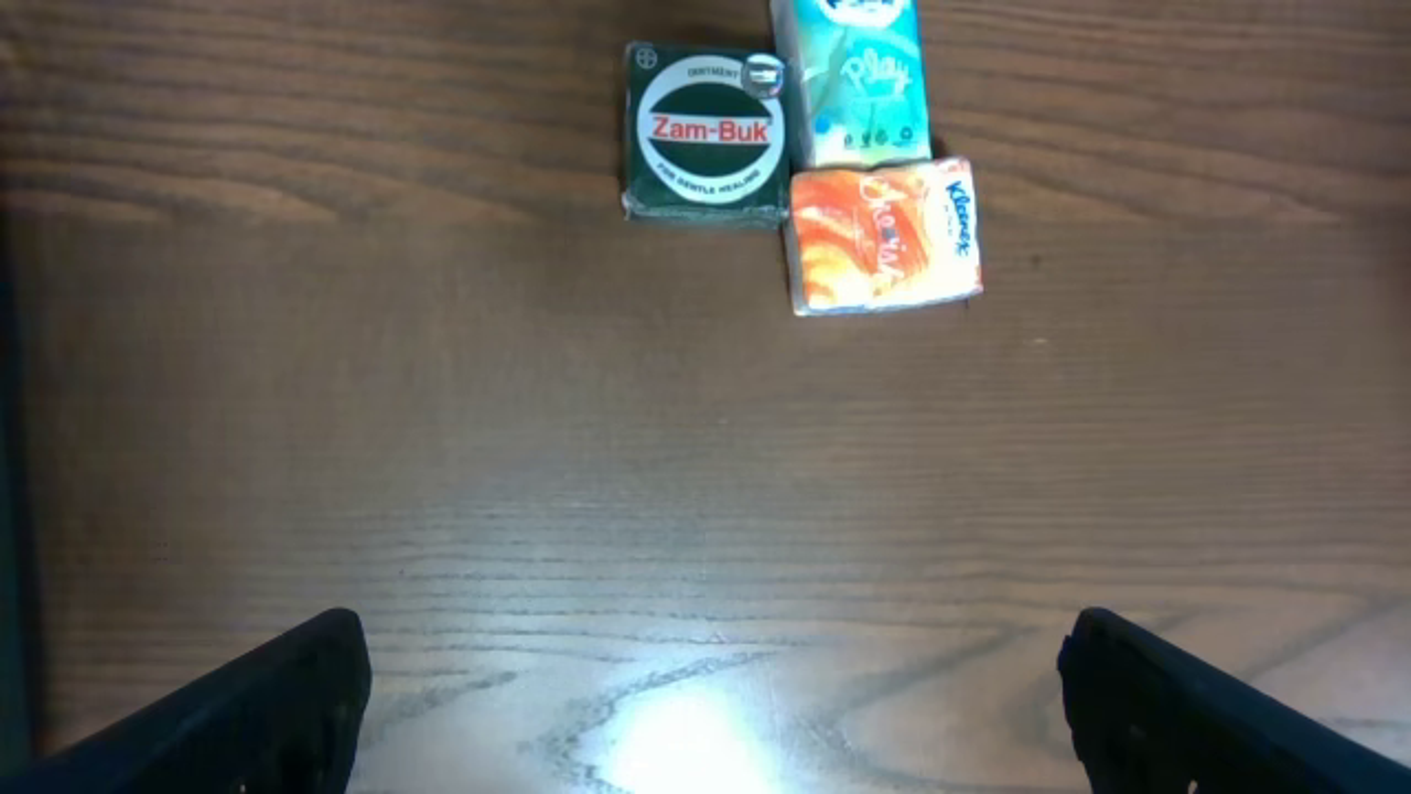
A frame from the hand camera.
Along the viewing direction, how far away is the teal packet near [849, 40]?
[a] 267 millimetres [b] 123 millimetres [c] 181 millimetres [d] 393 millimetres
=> a
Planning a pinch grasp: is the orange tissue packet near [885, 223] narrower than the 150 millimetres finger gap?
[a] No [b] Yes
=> b
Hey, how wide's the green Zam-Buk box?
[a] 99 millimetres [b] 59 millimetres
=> b
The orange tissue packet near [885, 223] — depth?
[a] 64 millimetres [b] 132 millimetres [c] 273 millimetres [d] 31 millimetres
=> c
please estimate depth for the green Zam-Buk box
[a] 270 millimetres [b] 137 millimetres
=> a
